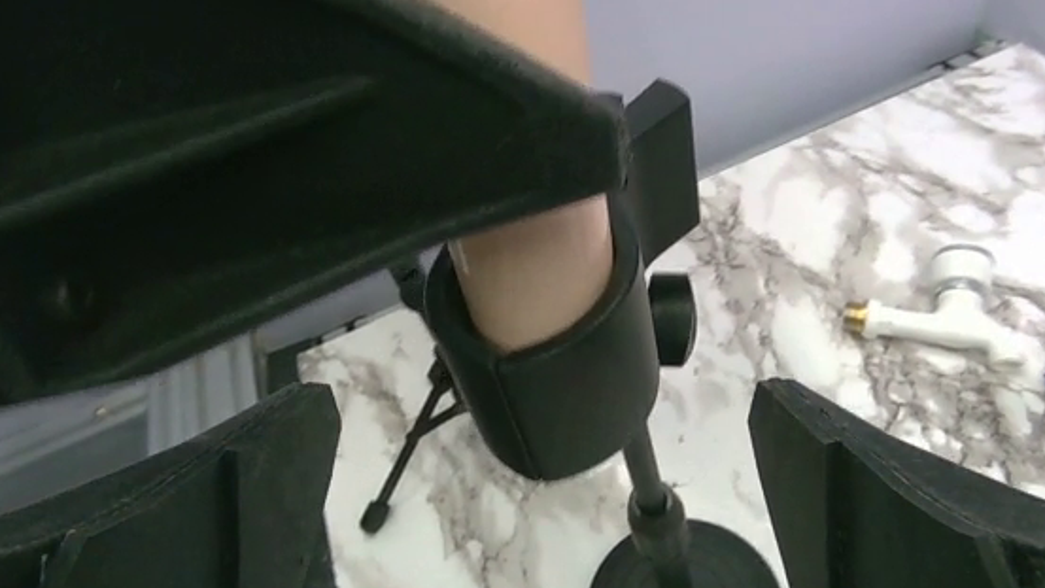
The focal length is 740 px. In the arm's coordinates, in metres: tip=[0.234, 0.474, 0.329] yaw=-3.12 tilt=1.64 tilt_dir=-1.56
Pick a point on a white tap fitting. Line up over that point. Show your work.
White tap fitting: at (959, 269)
Going straight down, the gripper lands at: (546, 415)
Error right in the picture ≈ 0.222 m
Error up in the picture ≈ 0.262 m
Picture right, in the arm's axes = (cos(yaw), sin(yaw)) = (cos(-3.12), sin(-3.12)) = (-1.000, -0.022)
Picture up, in the arm's axes = (-sin(yaw), cos(yaw)) = (0.022, -1.000)
Move = error right * picture right + error up * picture up = 0.222 * (-1.000, -0.022) + 0.262 * (0.022, -1.000) = (-0.216, -0.267) m
New position = tip + move = (0.234, 0.474) + (-0.216, -0.267) = (0.018, 0.207) m
Distance to move = sqrt((-0.216)^2 + (-0.267)^2) = 0.343 m
Lined up to begin with (within 0.02 m)? 0.343 >= 0.02, so no
